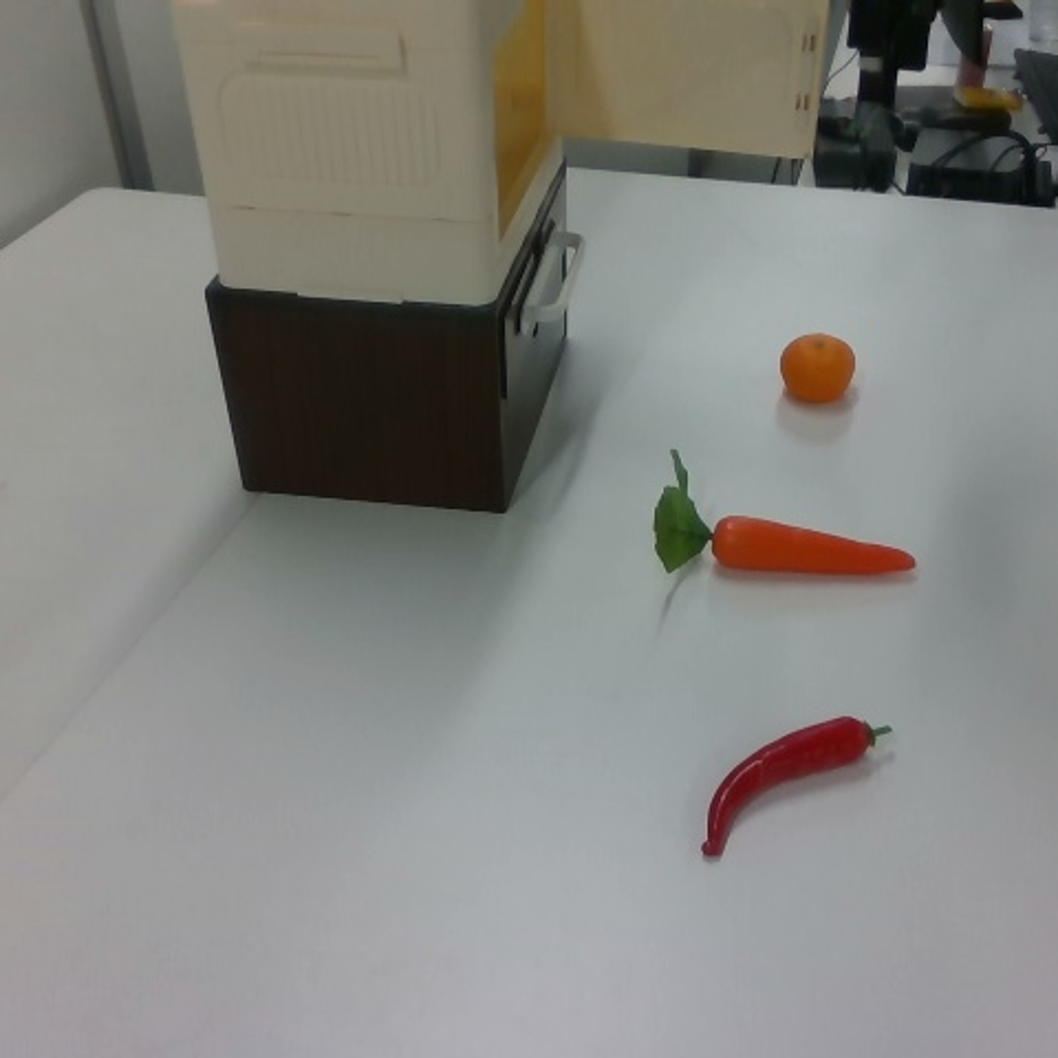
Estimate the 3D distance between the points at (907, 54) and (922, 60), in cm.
1.4
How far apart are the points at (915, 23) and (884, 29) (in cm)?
9.5
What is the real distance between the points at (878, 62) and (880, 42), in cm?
2.7
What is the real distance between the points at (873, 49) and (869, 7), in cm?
3.0
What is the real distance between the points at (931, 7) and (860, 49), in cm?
11.8
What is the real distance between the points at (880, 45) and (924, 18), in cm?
11.3
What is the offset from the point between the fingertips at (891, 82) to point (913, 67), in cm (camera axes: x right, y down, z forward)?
2.6, -2.2, 2.7
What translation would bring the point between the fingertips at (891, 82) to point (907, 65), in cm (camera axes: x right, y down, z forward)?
2.1, -2.5, 2.9
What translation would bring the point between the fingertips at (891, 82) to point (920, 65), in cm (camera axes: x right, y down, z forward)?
3.0, -2.2, 2.3
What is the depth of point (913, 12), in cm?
111.0
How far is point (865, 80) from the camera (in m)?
1.06
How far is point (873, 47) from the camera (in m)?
1.02
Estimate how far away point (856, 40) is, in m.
1.03
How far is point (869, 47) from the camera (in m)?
1.02
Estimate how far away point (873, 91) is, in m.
1.06
